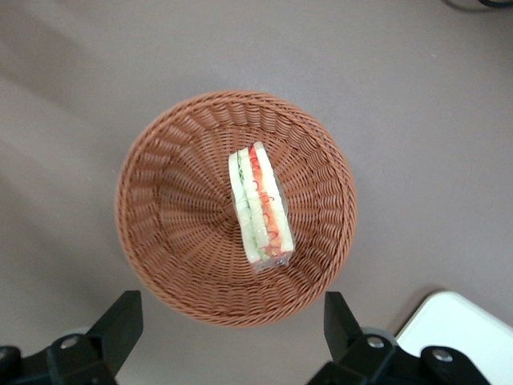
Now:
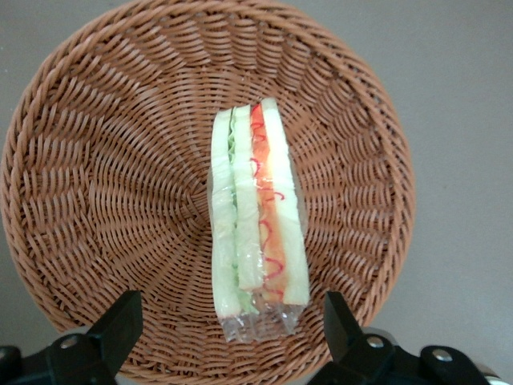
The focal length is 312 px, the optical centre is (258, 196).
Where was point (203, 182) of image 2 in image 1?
[228, 197]
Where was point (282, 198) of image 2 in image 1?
[273, 199]
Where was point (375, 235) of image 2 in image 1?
[337, 210]
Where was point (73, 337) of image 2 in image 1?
on the gripper
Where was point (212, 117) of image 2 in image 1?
[226, 158]
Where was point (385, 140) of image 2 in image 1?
[328, 155]
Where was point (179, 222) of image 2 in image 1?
[218, 225]
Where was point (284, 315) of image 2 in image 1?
[283, 257]
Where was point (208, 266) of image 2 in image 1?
[240, 247]
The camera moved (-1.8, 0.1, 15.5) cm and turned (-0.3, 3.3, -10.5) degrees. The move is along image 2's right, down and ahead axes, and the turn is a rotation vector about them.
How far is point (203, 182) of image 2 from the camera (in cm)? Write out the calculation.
Same point in image 1: (228, 197)
Lens distortion: small
Without the rotation = (228, 197) rotated by (0.3, -3.3, 10.5) degrees = (210, 188)
Disparity in x = 210 - 203 = 7 px, too small to triangulate
Estimated depth: about 25.7 cm
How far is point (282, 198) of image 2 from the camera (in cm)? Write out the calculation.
Same point in image 1: (273, 199)
Lens distortion: small
Without the rotation = (273, 199) rotated by (0.3, -3.3, 10.5) degrees = (254, 198)
Disparity in x = 254 - 282 = -28 px
Pixels from centre = 254 - 258 = -4 px
Depth = (focal length * move right - pixels from centre * move ahead) / disparity = (312 * (-1.8) - (-4) * 15.5) / (-28) = (-561.6 - (-62)) / (-28) = -499.6 / (-28) = 17.8 cm
